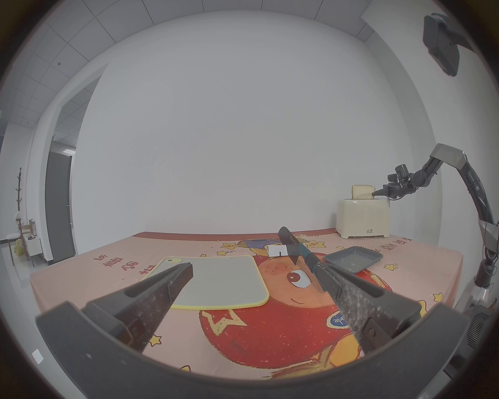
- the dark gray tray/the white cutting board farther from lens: The dark gray tray.
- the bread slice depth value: 0.479 metres.
